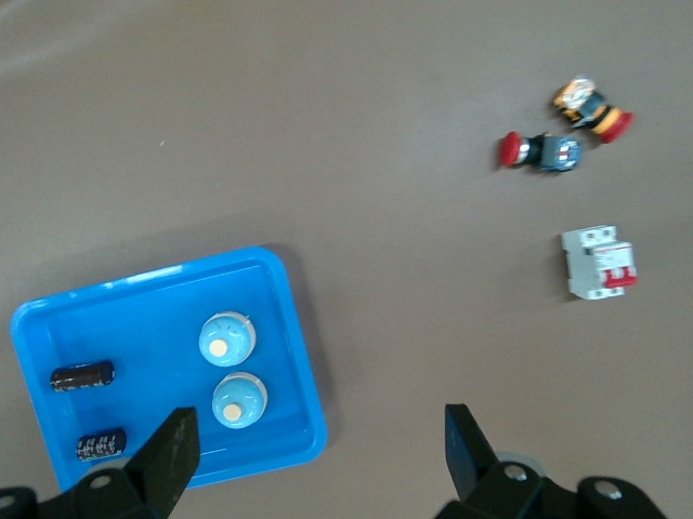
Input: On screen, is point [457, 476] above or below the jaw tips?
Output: below
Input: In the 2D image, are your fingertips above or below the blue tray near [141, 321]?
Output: below
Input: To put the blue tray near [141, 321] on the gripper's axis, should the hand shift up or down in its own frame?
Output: down
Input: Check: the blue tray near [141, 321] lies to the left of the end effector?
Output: yes
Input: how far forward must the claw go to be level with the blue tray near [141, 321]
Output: 13.5 in
